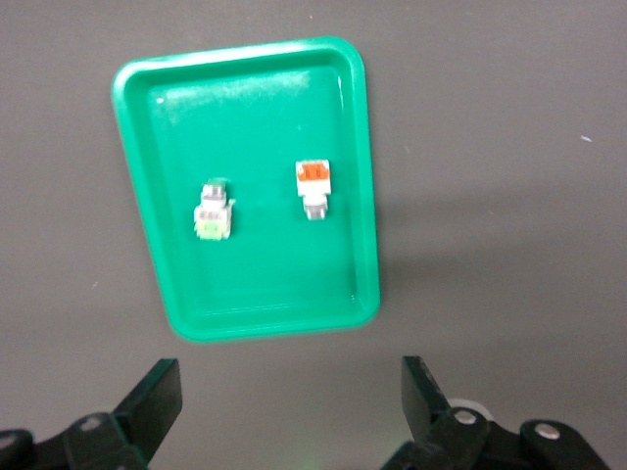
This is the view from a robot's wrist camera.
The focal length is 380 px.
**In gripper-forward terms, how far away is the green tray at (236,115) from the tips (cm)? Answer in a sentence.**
Only counting the approach direction, the green tray at (236,115) is forward of the fingertip plane by 28 cm.

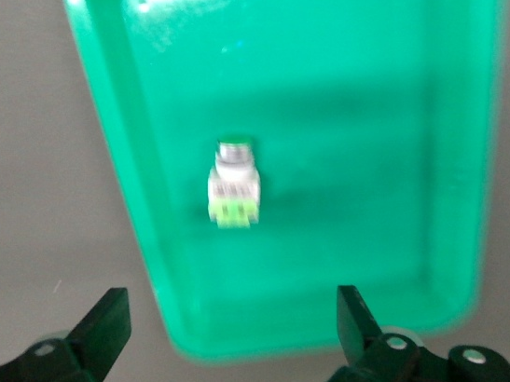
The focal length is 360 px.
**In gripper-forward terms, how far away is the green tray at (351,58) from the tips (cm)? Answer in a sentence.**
Only counting the approach direction, the green tray at (351,58) is forward of the fingertip plane by 10 cm.

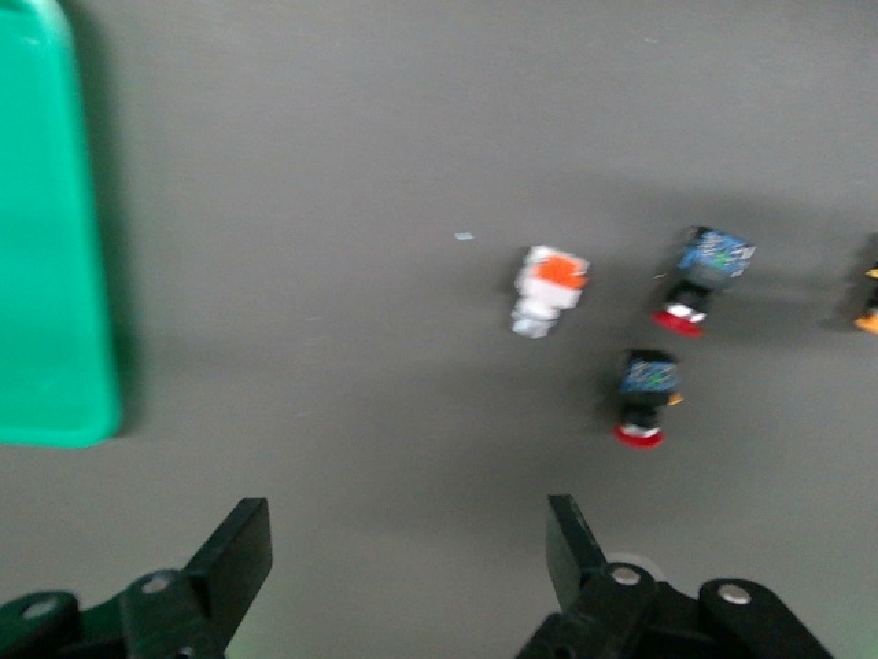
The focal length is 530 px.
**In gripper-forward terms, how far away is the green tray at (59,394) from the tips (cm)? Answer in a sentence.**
Only counting the approach direction, the green tray at (59,394) is forward of the fingertip plane by 27 cm.

